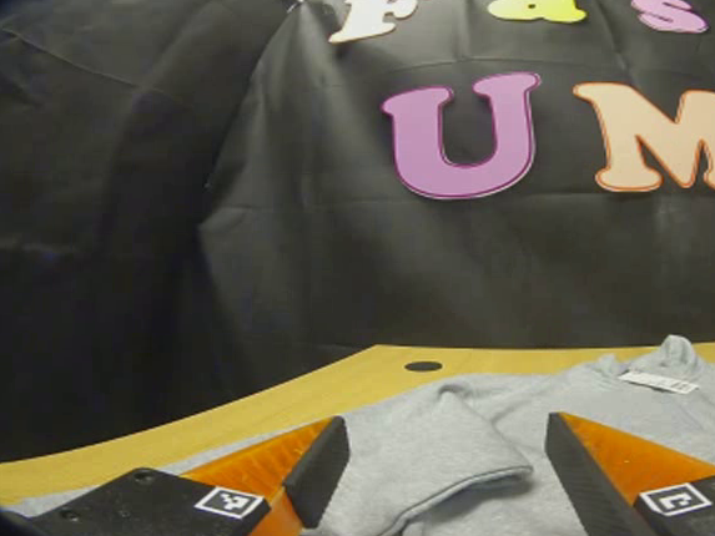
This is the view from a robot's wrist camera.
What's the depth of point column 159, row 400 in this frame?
69.2 cm

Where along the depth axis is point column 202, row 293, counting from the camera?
81.1 cm

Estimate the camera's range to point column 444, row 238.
66.9 cm

